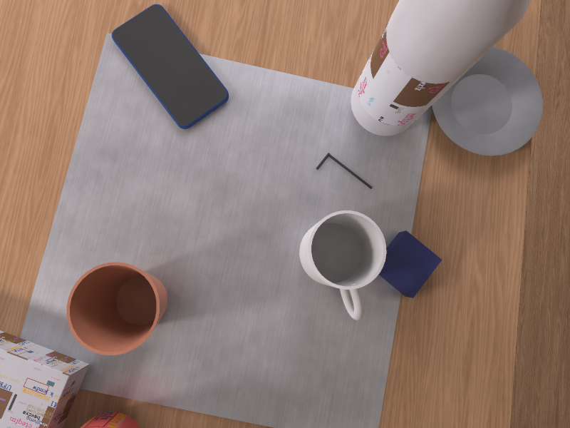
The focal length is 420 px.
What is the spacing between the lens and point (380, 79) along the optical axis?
1.406 ft

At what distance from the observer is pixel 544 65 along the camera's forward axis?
1464mm

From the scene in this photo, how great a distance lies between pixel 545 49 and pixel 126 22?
4.894ft

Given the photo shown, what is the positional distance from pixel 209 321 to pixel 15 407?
0.686ft

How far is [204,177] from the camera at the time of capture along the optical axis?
520mm

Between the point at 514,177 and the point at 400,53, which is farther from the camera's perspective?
the point at 514,177

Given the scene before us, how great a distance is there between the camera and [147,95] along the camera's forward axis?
529 mm

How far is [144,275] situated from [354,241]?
0.25 m

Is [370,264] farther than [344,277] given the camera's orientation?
No

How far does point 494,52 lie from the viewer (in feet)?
1.79

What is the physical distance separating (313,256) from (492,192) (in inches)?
9.65

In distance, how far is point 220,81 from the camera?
52.9cm

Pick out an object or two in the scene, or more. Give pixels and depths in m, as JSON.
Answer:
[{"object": "block", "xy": [408, 264], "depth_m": 0.493}, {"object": "cup", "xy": [115, 307], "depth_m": 0.486}, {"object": "hex key", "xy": [344, 167], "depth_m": 0.528}, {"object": "phone", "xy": [170, 65], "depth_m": 0.527}]

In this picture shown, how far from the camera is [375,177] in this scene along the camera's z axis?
1.745ft

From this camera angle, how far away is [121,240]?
50.5cm

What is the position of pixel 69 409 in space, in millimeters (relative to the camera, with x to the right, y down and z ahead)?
(-242, 219, 474)

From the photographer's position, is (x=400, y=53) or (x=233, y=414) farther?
(x=233, y=414)

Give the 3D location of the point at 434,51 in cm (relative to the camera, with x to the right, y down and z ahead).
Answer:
(12.0, -13.0, 33.9)
